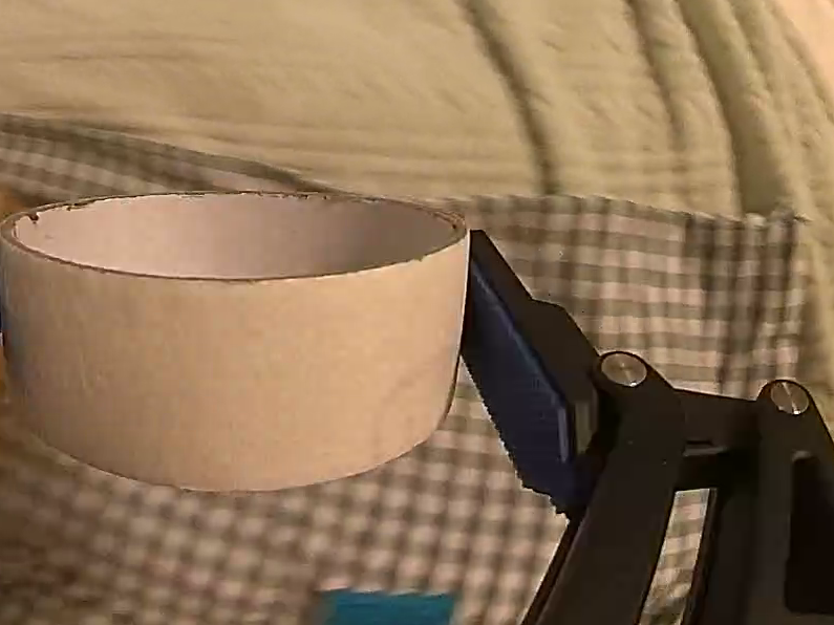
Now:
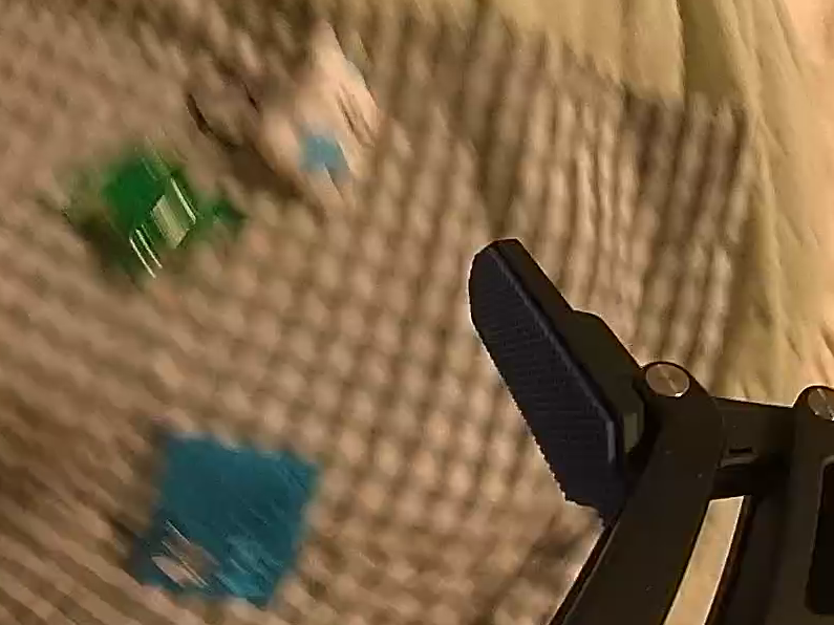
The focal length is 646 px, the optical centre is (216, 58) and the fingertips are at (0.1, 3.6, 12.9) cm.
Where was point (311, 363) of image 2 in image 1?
[437, 516]
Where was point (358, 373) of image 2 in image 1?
[478, 517]
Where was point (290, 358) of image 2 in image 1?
[419, 516]
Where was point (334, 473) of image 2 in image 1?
[468, 598]
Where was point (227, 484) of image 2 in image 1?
[378, 621]
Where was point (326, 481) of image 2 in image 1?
[463, 605]
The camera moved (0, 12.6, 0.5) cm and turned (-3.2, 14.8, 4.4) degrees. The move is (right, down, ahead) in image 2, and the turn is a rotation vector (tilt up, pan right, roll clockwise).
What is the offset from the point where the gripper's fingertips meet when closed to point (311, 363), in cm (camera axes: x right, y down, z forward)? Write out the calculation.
Same point in image 1: (437, 516)
Lens distortion: too large to triangulate
Depth ≈ 25.1 cm
Right of the camera ≈ 4.0 cm
Down from the camera ≈ 13.0 cm
Offset = (right, down, depth) - fingertips = (4.0, 13.0, 25.1) - (0.1, 3.6, 12.9) = (3.9, 9.4, 12.2) cm
Between the fingers? no
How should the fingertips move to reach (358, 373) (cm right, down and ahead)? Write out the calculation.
Same point in image 1: (478, 517)
Lens distortion: too large to triangulate
Depth ≈ 24.6 cm
Right of the camera ≈ 6.0 cm
Down from the camera ≈ 13.4 cm
Offset = (right, down, depth) - fingertips = (6.0, 13.4, 24.6) - (0.1, 3.6, 12.9) = (5.9, 9.8, 11.7) cm
Between the fingers? no
